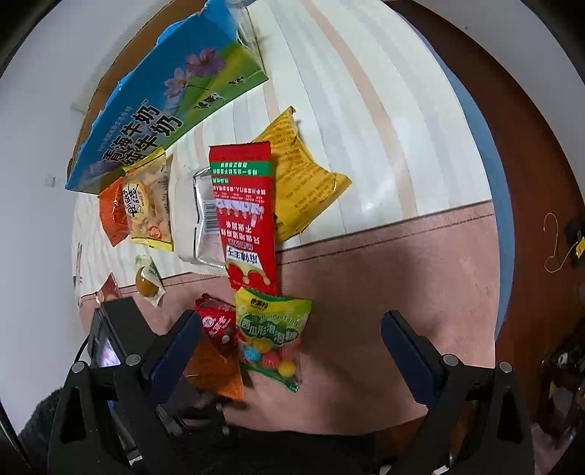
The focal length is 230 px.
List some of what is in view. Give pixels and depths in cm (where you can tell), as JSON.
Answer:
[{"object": "long red packet", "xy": [245, 216], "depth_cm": 17.3}, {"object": "silver packet", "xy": [199, 216], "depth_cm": 20.1}, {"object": "striped white quilt", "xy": [366, 110], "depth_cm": 14.4}, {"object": "gum ball bag", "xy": [272, 333], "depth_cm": 18.1}, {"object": "small clear wrapped sweet", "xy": [146, 280]}, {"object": "cardboard box", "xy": [161, 88], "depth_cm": 14.0}]

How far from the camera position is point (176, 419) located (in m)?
0.146

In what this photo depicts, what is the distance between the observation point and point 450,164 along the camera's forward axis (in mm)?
126

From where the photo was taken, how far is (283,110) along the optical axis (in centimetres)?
16.8

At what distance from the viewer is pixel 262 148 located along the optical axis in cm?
14.6

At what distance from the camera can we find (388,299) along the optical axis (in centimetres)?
16.0

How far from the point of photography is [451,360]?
0.200 ft

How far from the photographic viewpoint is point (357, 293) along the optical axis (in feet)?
0.557

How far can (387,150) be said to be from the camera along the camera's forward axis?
0.471 feet

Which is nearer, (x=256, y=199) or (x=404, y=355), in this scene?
(x=404, y=355)

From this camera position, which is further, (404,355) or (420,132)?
(420,132)

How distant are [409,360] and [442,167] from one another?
13.1cm

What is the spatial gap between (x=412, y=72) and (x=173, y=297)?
0.344 metres

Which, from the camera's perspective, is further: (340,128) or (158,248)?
(158,248)

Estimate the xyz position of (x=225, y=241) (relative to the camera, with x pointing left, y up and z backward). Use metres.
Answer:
(0.057, 0.005, -0.190)

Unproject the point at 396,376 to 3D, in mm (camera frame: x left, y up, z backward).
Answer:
(-94, -116, -164)

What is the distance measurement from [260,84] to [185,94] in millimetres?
73

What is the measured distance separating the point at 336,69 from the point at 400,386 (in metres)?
0.285
